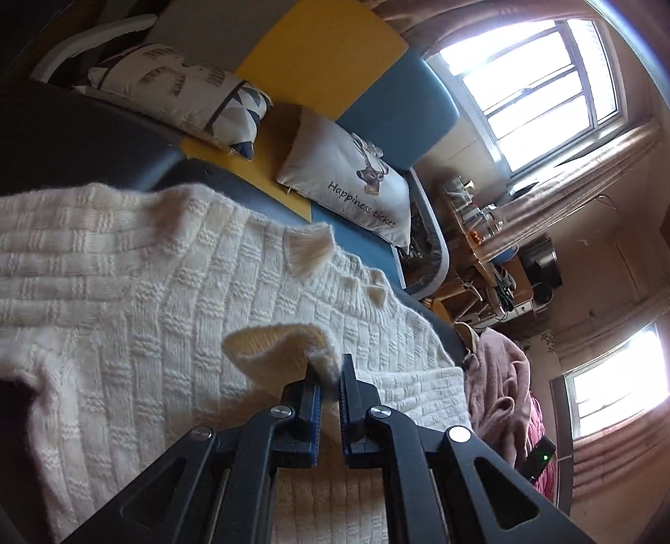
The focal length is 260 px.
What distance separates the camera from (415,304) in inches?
16.41

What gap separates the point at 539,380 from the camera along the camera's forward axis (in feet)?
6.232

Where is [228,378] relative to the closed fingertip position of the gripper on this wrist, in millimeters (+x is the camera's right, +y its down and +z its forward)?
(-64, 20, 19)

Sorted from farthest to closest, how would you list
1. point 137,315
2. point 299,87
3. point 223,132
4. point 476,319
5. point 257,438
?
point 476,319, point 299,87, point 223,132, point 137,315, point 257,438

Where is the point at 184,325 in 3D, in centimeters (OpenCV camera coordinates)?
(-9.1, 2.1, 14.2)

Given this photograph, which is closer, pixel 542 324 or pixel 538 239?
pixel 538 239

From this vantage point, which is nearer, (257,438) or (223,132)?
(257,438)

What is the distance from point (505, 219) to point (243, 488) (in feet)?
5.914

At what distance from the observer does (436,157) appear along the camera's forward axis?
3.813 feet

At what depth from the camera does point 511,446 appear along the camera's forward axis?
0.342 metres

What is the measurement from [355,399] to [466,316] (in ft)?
6.328

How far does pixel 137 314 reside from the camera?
121mm

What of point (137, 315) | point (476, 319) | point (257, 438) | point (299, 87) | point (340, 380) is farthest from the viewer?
point (476, 319)

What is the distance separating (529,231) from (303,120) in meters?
1.569

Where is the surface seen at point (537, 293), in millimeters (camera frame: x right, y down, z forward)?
(2005, 11, 1902)

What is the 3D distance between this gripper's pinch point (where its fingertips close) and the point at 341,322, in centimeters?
11.7

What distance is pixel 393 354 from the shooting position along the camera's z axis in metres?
0.291

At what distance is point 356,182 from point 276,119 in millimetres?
352

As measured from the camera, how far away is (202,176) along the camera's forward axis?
0.215 meters

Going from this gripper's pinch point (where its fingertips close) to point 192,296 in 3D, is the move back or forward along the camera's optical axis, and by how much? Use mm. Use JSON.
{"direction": "forward", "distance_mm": 23}

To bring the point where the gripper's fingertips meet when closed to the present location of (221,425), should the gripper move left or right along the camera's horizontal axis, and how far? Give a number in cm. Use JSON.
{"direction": "left", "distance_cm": 6.6}

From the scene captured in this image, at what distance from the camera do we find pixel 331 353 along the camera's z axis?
0.107 m

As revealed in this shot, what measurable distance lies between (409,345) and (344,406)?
0.858 ft

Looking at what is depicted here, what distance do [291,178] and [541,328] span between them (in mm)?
2856

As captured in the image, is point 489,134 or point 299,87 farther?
point 489,134

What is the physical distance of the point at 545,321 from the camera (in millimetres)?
2042

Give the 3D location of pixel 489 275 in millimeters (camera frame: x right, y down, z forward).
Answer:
(890, -92, 1241)
